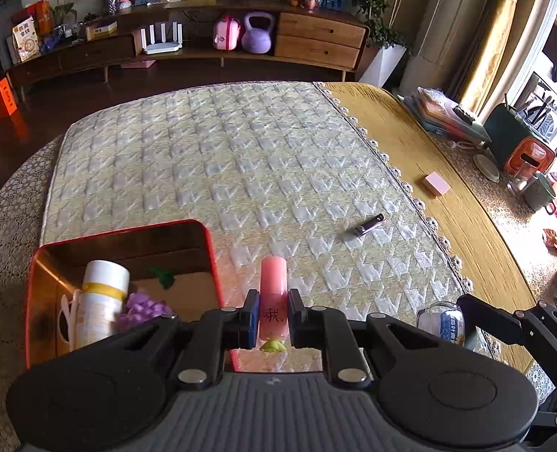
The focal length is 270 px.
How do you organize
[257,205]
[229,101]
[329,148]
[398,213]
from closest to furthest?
[257,205]
[398,213]
[329,148]
[229,101]

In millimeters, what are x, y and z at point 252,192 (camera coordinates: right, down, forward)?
(-32, -41, 334)

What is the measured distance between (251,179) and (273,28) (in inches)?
54.08

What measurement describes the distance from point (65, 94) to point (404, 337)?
2080 mm

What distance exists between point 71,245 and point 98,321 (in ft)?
0.262

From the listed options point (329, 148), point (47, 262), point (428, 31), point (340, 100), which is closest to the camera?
point (47, 262)

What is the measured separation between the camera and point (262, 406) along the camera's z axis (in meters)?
0.050

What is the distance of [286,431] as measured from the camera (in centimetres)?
4.3

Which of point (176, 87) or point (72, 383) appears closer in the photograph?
point (72, 383)

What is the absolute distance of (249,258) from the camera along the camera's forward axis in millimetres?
284

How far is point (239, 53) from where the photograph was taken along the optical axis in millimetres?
1338

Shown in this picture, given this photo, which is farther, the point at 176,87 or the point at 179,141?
the point at 176,87

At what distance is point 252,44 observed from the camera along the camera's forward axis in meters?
1.285

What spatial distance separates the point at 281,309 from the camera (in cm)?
13.5

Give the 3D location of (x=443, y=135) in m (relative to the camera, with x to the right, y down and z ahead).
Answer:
(0.384, -0.213, 0.524)

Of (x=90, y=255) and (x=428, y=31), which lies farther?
(x=428, y=31)

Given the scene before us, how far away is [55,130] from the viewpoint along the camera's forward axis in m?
1.053

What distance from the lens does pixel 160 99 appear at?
0.417 metres

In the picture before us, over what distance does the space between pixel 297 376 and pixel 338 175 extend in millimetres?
343

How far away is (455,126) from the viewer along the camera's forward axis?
50.0cm

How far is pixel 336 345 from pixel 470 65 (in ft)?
5.840

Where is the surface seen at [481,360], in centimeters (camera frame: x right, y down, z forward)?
(5.7, 3.7, 5.3)

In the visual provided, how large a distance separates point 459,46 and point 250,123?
1.617 metres
